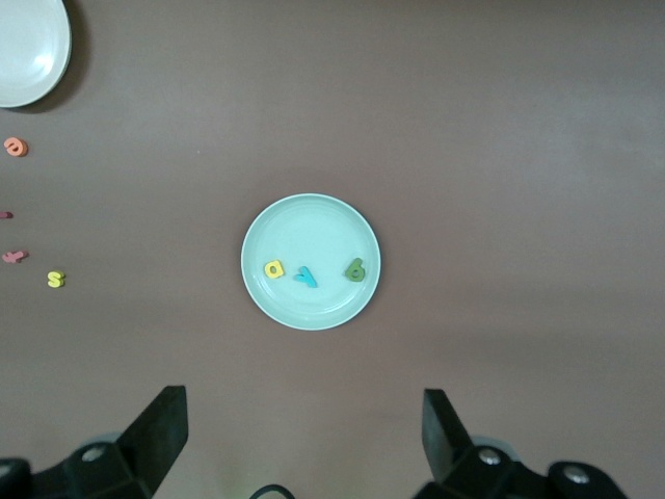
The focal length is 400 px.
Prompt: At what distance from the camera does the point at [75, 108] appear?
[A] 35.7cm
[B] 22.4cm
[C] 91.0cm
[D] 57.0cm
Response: [D]

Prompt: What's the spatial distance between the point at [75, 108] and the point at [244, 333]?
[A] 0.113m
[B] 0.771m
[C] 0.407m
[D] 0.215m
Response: [C]

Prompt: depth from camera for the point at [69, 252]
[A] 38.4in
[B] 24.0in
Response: [B]

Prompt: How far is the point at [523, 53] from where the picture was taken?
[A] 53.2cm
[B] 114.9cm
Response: [A]

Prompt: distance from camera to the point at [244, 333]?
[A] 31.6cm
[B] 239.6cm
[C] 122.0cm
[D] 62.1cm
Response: [D]

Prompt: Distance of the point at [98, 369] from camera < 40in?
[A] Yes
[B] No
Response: [A]

